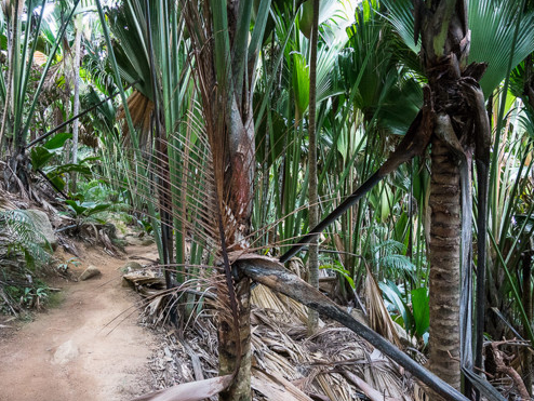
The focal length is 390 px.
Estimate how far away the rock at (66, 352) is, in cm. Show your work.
Edges: (53, 361), (76, 345)
Real size: about 15.3 cm
Size in the image = sqrt((76 - 53)^2 + (361 - 345)^2) = 28 px
Depth = focal length * real size / size in the image = 390 * 15.3 / 28 = 213.1 cm
